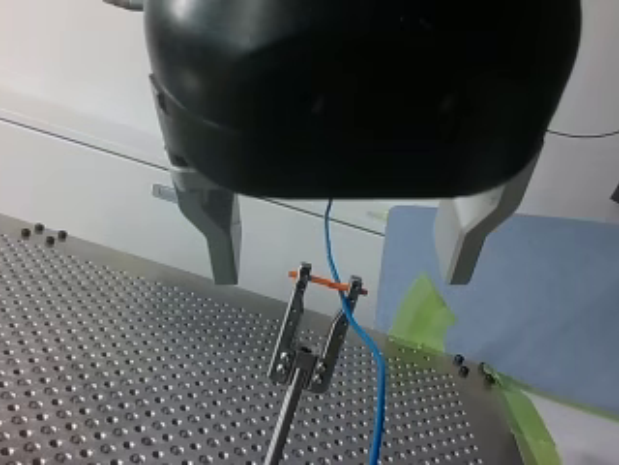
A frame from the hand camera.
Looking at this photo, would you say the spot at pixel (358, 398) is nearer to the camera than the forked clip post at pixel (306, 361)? No
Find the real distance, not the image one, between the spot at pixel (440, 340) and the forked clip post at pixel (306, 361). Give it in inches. It comes to 18.1 inches.
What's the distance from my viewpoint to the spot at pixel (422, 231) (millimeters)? Somewhere near 1080 millimeters.
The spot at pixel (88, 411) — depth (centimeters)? Looks like 40.7 centimeters.
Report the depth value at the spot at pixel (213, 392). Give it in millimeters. Roughly 479 millimeters from the viewpoint.
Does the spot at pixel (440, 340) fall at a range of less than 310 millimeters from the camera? No
